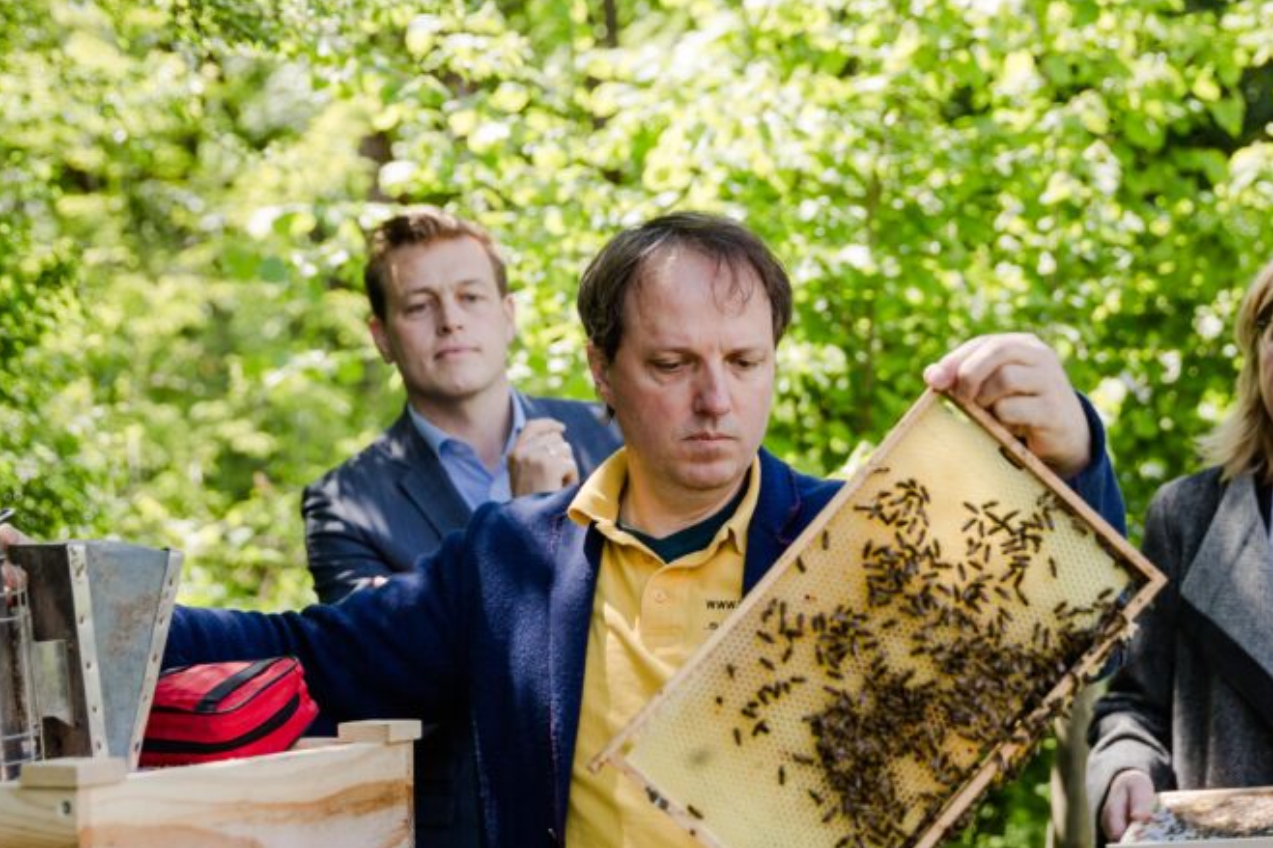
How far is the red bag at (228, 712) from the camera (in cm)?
243.0
